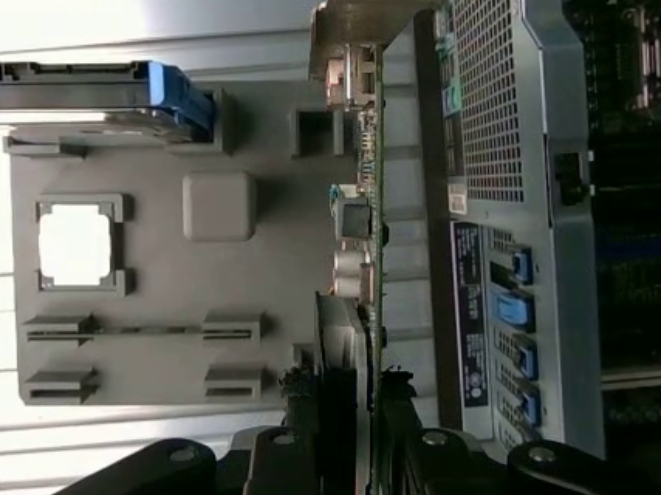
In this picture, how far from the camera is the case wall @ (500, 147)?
Depth: 27.8cm.

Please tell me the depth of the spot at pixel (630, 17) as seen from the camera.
I'd estimate 37.1cm.

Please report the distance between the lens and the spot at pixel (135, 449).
40.7cm from the camera.

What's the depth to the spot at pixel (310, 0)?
Around 38.1cm.

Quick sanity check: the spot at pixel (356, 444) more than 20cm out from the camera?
no

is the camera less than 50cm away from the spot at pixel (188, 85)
yes

